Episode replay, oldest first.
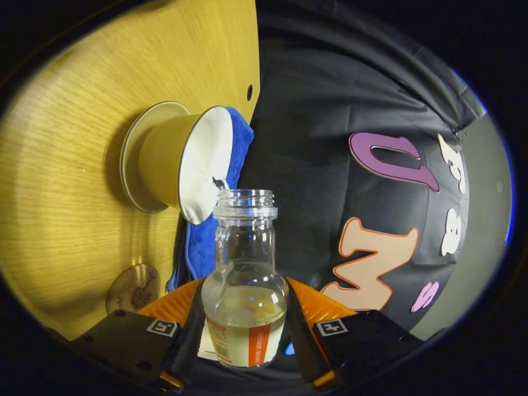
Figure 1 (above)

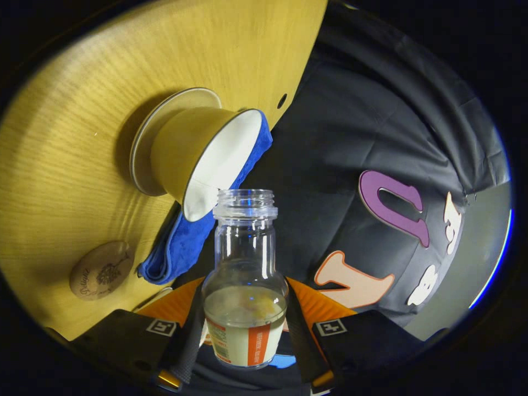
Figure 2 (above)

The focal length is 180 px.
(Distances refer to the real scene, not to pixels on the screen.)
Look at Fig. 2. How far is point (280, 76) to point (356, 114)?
30.4 centimetres
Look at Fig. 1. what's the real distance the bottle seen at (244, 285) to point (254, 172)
43.1 centimetres
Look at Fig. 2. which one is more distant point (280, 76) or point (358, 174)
point (358, 174)
